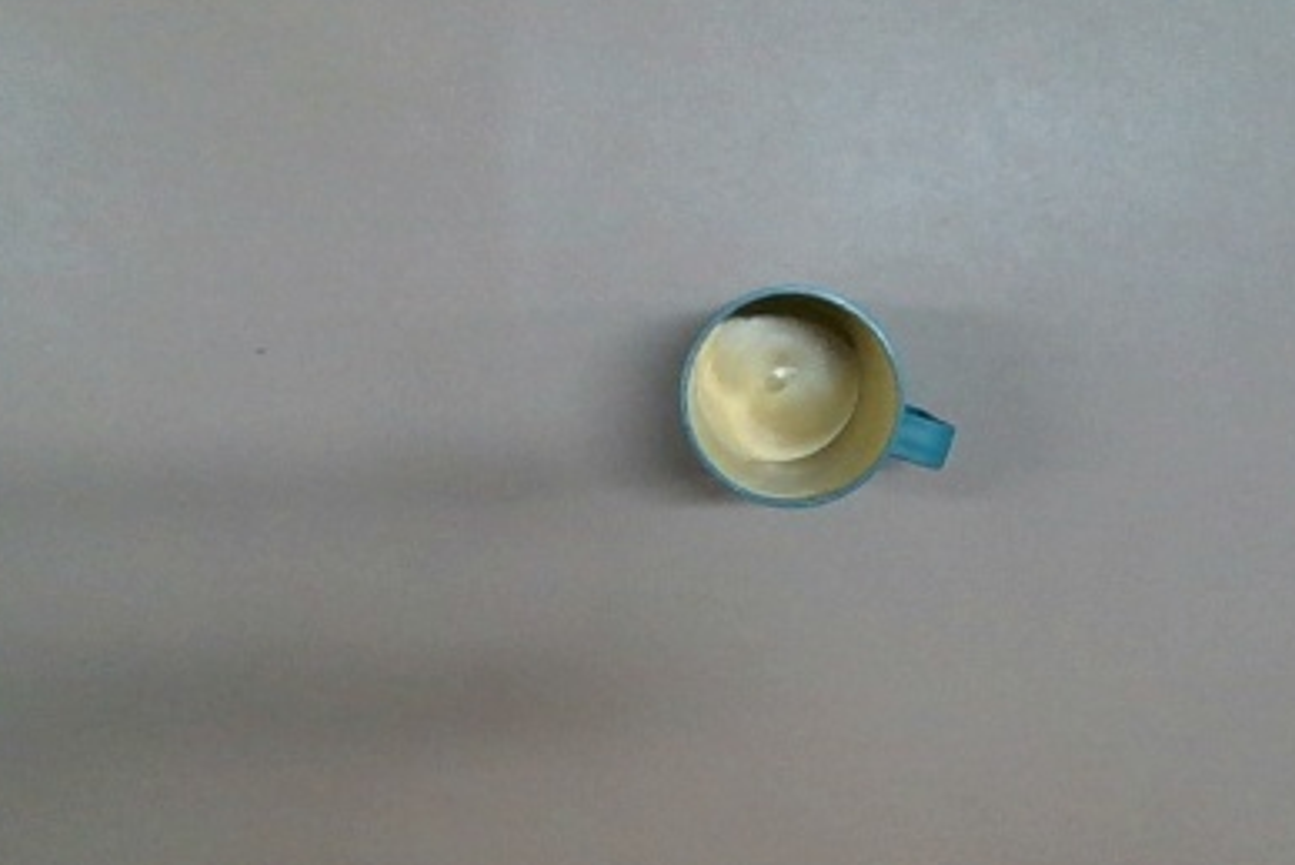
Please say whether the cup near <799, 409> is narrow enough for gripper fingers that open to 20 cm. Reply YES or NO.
YES

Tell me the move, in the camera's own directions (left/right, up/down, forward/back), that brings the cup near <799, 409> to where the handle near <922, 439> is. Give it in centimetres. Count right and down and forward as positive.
[5.1, 1.6, -2.8]

